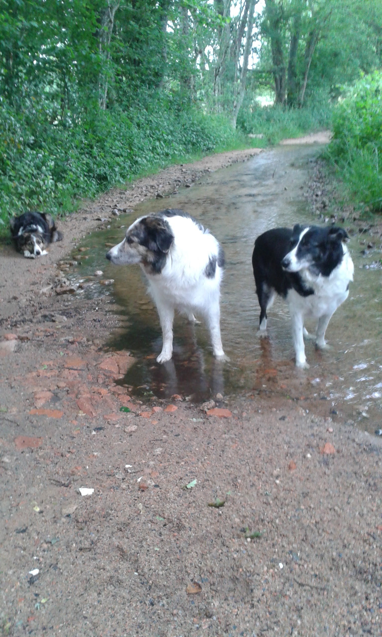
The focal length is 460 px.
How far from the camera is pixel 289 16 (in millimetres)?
36500

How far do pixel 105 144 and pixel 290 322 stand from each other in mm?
11088

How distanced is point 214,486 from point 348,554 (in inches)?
36.9

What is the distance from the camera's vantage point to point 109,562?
8.31 feet

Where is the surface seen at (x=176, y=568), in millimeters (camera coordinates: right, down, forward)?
(-77, 1377, 2510)

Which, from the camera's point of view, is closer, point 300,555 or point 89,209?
point 300,555

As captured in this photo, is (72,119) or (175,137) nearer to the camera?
(72,119)

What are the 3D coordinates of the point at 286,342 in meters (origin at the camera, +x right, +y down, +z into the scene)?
(1.13, 0.28, 5.40)

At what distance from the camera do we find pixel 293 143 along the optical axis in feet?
93.6

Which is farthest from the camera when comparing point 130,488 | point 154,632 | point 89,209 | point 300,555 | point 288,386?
point 89,209

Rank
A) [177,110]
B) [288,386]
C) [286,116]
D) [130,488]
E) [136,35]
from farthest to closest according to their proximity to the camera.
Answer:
[286,116], [177,110], [136,35], [288,386], [130,488]

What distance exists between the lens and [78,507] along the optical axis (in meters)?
2.90

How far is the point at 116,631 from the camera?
216 centimetres

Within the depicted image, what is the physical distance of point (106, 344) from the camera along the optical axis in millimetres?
5402

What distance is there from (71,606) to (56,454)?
125 cm

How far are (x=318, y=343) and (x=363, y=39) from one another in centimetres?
4113

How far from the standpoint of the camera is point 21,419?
147 inches

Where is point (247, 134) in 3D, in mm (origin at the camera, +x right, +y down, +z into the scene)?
(3775, -12183, 30250)

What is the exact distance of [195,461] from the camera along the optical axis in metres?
3.37

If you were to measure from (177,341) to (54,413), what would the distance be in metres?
2.09

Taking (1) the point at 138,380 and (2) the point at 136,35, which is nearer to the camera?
(1) the point at 138,380

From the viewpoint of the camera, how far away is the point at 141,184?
1533 cm

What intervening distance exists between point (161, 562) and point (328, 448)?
5.17 ft
